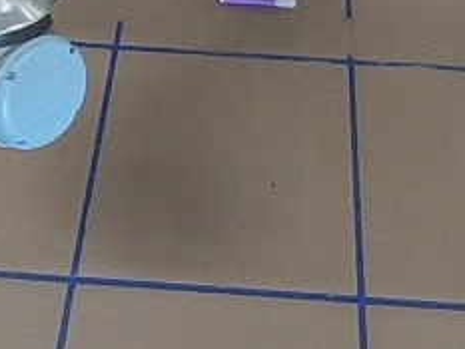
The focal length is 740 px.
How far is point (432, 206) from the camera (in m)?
1.092
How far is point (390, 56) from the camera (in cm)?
124.9
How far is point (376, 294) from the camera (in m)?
1.015
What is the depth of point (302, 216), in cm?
108.4
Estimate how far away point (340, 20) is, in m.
1.296
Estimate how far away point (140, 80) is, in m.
1.222
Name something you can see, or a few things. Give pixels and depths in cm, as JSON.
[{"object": "purple highlighter pen", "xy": [248, 0], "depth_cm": 130.7}]
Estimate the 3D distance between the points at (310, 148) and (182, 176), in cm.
20.4
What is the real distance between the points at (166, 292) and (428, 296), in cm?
35.9
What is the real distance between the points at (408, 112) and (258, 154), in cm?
25.5
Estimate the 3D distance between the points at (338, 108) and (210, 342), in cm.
42.0
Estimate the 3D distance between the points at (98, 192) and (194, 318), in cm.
23.7
